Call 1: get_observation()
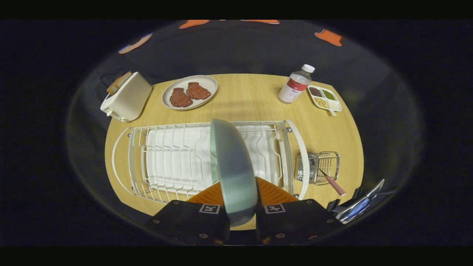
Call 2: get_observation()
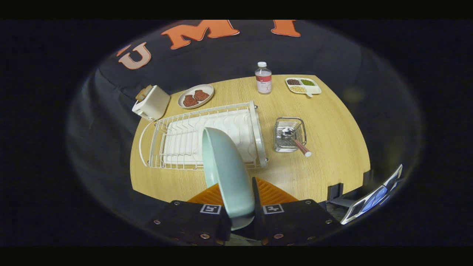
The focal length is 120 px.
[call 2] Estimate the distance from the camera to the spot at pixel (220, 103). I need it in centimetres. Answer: 48.9 cm
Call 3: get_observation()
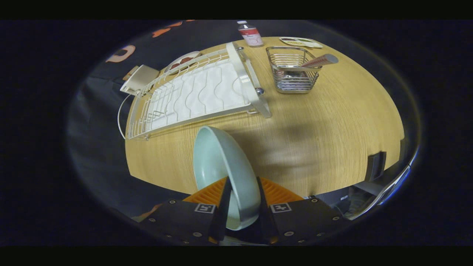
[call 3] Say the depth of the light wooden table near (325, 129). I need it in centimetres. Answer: 18.9 cm
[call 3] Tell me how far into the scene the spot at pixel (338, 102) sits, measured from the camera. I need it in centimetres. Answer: 18.1 cm
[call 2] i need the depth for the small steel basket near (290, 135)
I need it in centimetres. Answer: 35.8 cm
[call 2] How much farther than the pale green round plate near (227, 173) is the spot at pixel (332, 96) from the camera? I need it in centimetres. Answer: 31.9 cm
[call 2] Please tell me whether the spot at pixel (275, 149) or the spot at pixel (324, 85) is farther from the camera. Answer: The spot at pixel (324, 85)
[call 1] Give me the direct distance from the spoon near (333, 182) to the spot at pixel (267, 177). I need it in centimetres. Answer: 16.8 cm
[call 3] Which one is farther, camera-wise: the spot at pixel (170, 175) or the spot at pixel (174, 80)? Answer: The spot at pixel (174, 80)
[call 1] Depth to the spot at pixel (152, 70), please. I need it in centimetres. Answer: 33.7 cm
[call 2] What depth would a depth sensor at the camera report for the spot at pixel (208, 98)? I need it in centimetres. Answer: 49.1 cm
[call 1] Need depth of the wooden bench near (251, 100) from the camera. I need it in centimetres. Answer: 35.7 cm
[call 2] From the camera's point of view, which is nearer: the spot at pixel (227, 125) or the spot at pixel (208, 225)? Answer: The spot at pixel (208, 225)
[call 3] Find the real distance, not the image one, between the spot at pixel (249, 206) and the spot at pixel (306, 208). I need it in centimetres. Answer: 4.8 cm
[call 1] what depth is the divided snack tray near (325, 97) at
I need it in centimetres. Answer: 35.9 cm
